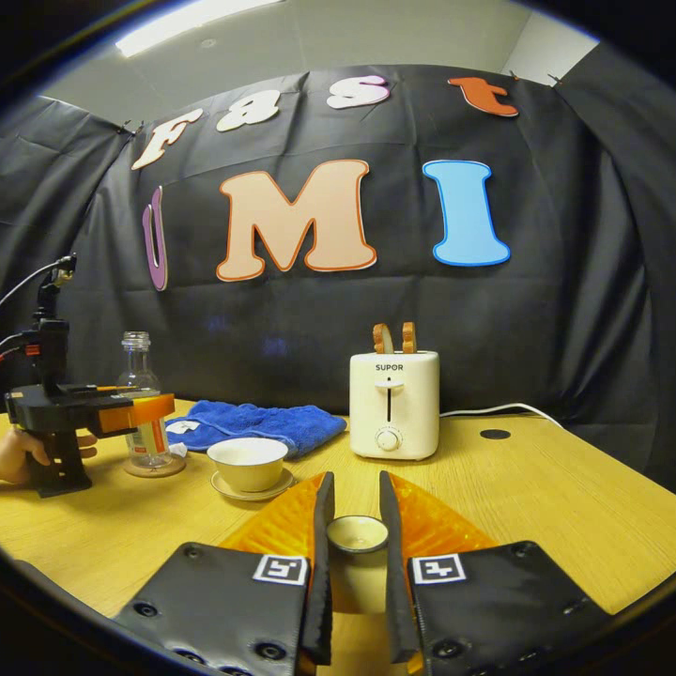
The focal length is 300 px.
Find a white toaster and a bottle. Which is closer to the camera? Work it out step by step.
White toaster: at (394, 378), depth: about 39.9 cm
Bottle: at (148, 437), depth: about 30.6 cm
Comparison: 30.6 < 39.9
Answer: bottle
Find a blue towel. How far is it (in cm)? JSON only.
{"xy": [299, 425], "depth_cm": 46.5}
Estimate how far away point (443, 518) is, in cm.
9.2
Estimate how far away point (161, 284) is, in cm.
67.7
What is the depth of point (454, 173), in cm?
56.3
